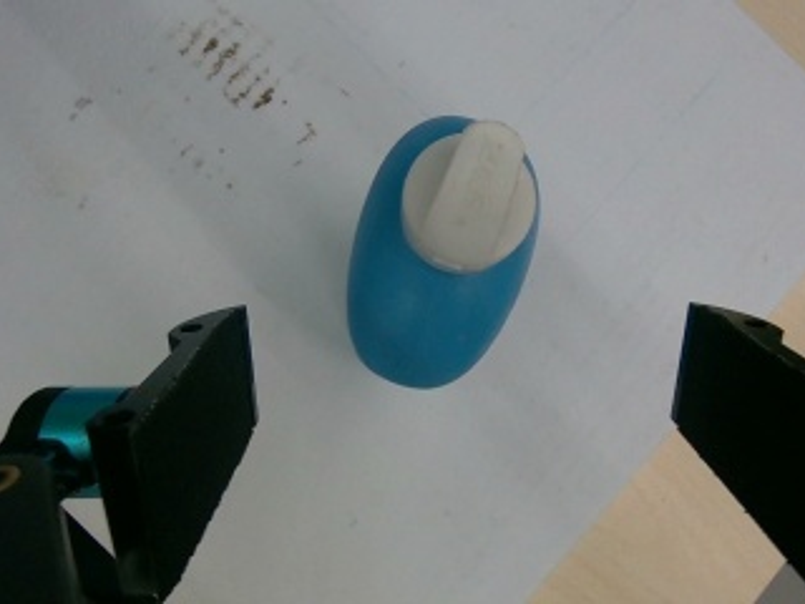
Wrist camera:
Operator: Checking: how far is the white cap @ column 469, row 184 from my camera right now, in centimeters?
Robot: around 12.3 centimeters
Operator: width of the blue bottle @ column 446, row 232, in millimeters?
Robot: around 49 millimeters
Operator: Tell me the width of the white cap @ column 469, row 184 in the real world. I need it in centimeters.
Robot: around 3.2 centimeters
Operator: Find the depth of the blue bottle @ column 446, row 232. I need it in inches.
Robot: around 5.0 inches
